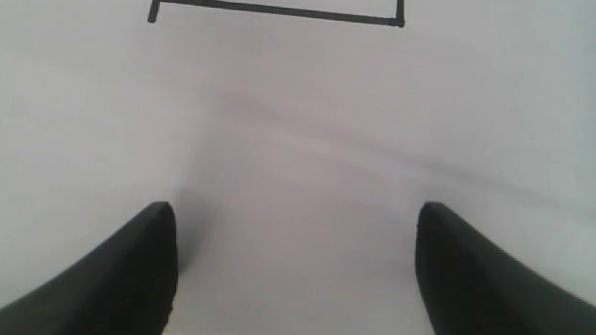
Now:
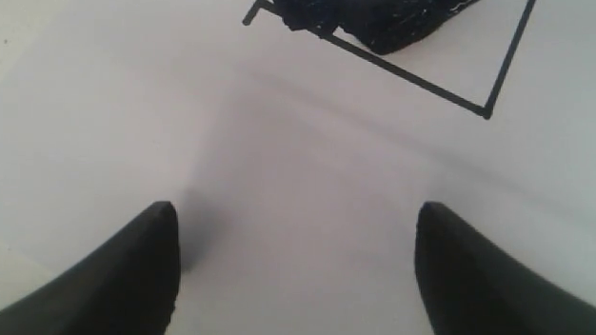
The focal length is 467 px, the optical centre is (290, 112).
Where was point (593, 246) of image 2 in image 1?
[514, 210]
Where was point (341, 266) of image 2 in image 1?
[273, 268]
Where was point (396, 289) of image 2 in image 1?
[329, 282]
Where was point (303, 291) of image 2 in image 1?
[238, 299]
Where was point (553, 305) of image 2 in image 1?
on the gripper
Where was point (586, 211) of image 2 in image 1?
[502, 177]
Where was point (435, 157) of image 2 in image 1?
[354, 147]
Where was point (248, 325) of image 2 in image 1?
out of view
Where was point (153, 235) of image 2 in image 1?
on the gripper
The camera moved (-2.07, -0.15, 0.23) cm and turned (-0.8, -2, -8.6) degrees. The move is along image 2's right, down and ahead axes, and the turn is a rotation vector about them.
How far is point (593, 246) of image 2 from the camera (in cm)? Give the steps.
Same point in image 1: (514, 210)
Lens distortion: small
Corrected for the turn = (514, 210) rotated by (0.8, 2, 8.6) degrees = (516, 239)
Disparity in x = 516 - 593 = -77 px
Pixels from centre = 516 - 290 = 226 px
Depth = (focal length * move right - pixels from centre * move ahead) / disparity = (467 * (-2.07) - 226 * 0.23) / (-77) = (-966.69 - 51.98) / (-77) = -1018.67 / (-77) = 13.2 cm
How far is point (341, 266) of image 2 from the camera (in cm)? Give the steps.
Same point in image 1: (273, 268)
Lens distortion: small
Corrected for the turn = (273, 268) rotated by (0.8, 2, 8.6) degrees = (267, 258)
Disparity in x = 267 - 341 = -74 px
Pixels from centre = 267 - 290 = -23 px
Depth = (focal length * move right - pixels from centre * move ahead) / disparity = (467 * (-2.07) - (-23) * 0.23) / (-74) = (-966.69 - (-5.29)) / (-74) = -961.4 / (-74) = 13.0 cm
